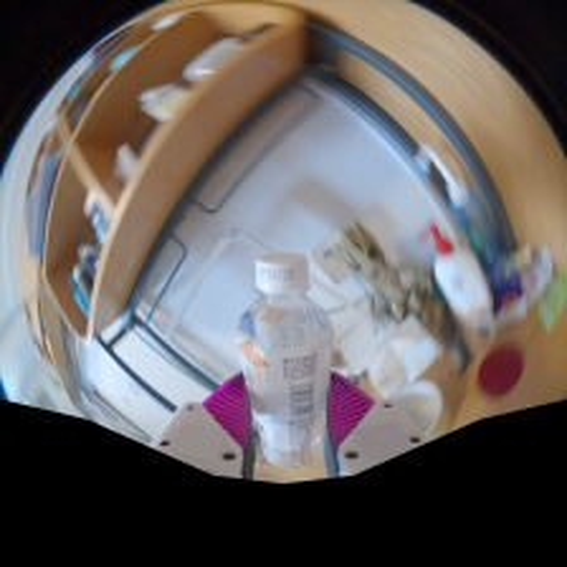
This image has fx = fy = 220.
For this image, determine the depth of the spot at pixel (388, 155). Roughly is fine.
38 centimetres
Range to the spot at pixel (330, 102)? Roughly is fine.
35 centimetres
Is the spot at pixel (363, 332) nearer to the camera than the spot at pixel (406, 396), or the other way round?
The spot at pixel (406, 396)
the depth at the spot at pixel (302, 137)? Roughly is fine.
40 centimetres
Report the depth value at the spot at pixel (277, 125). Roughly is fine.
39 centimetres
